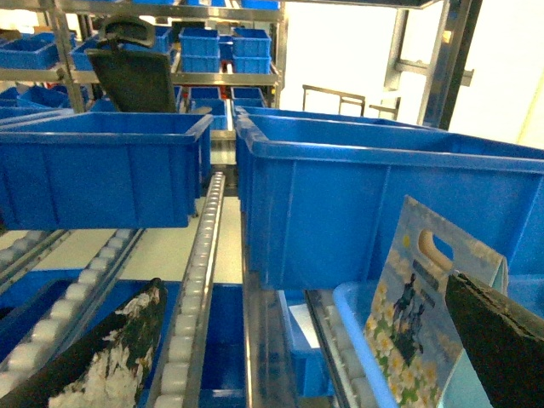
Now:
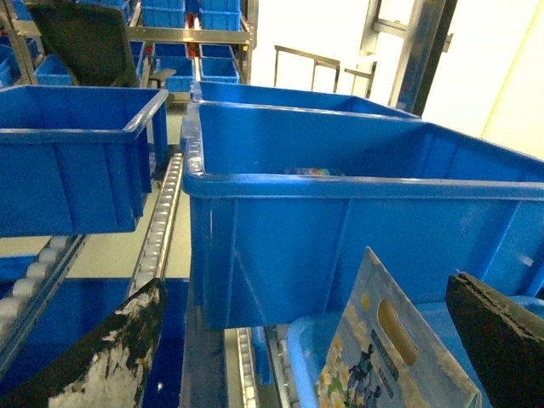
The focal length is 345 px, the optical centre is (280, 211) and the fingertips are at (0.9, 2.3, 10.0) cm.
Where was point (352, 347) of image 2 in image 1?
[396, 285]
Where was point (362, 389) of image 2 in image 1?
[406, 316]
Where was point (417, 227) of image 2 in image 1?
[449, 198]
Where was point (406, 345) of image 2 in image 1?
[443, 259]
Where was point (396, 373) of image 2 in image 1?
[436, 284]
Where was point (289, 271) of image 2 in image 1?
[335, 235]
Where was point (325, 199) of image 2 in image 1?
[368, 165]
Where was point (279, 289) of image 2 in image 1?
[326, 256]
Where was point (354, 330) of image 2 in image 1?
[397, 270]
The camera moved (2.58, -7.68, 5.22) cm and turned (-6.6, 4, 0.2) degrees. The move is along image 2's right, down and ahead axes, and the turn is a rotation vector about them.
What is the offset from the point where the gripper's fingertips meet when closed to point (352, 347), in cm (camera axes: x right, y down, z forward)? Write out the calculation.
Same point in image 1: (396, 285)
Lens distortion: small
With the camera's turn undone = (396, 285) rotated by (6.6, -4, -0.2) degrees = (368, 243)
Disparity in y = 243 - 347 = -104 px
Pixels from centre = 243 - 211 = 32 px
Depth = (focal length * move down - pixels from centre * move ahead) / disparity = (345 * (-7.68) - 32 * 5.22) / (-104) = (-2649.6 - 167.04) / (-104) = -2816.64 / (-104) = 27.1 cm
Right of the camera = (x - centre x) * depth / focal length = (352 - 280) * 27.1 / 345 = 5.7 cm
Down from the camera = (y - centre y) * depth / focal length = (347 - 211) * 27.1 / 345 = 10.7 cm
From the fingertips = (right, down, depth) - fingertips = (5.7, 10.7, 27.1) - (0.9, 2.3, 10.0) = (4.8, 8.4, 17.1) cm
Between the fingers? no
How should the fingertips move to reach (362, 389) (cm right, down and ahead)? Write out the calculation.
Same point in image 1: (406, 316)
Lens distortion: small
With the camera's turn undone = (406, 316) rotated by (6.6, -4, -0.2) degrees = (377, 272)
Disparity in y = 272 - 389 = -117 px
Pixels from centre = 272 - 211 = 61 px
Depth = (focal length * move down - pixels from centre * move ahead) / disparity = (345 * (-7.68) - 61 * 5.22) / (-117) = (-2649.6 - 318.42) / (-117) = -2968.02 / (-117) = 25.4 cm
Right of the camera ≈ 6.1 cm
Down from the camera ≈ 13.3 cm
From the fingertips = (right, down, depth) - fingertips = (6.1, 13.3, 25.4) - (0.9, 2.3, 10.0) = (5.2, 11.0, 15.4) cm
Between the fingers? no
